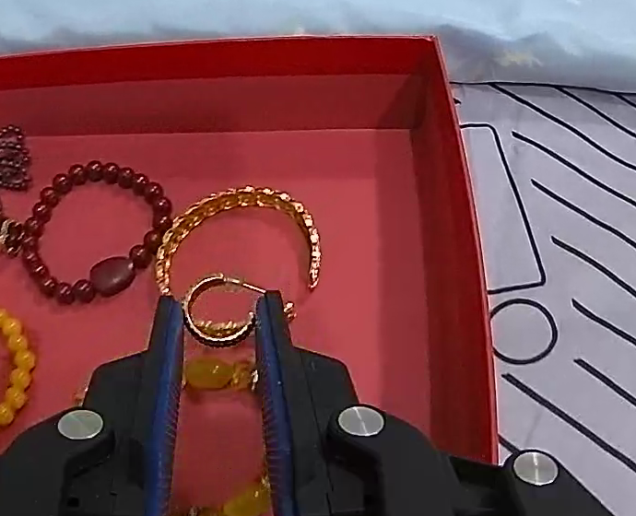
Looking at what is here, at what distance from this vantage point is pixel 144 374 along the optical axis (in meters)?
0.09

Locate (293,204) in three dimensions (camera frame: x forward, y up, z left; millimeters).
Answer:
(203, 19, 9)

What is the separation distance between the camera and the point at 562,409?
0.566ft

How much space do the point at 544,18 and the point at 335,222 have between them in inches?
5.00

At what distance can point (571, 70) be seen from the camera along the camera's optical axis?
220 millimetres

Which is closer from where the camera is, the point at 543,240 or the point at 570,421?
the point at 570,421

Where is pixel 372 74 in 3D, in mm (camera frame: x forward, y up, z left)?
(205, 68, -22)

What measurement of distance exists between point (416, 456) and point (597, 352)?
5.20 inches

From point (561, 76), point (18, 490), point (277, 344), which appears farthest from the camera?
point (561, 76)

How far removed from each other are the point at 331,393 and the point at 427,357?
0.308ft

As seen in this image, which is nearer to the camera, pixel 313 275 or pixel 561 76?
pixel 313 275

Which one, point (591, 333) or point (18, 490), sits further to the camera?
point (591, 333)

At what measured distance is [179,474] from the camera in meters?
0.17

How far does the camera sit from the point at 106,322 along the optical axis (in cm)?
19.1

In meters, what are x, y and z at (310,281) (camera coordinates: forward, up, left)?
(0.192, -0.008, 0.003)

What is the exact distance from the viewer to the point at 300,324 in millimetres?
191

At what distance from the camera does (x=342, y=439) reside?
0.269ft

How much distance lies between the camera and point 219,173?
0.727 feet

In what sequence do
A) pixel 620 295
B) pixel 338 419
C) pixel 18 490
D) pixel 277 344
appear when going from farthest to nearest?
pixel 620 295 > pixel 277 344 > pixel 338 419 > pixel 18 490

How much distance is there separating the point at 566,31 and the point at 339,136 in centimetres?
11.0

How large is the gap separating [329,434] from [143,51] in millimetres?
166

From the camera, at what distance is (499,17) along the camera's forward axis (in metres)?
0.22

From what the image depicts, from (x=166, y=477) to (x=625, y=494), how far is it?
0.15m
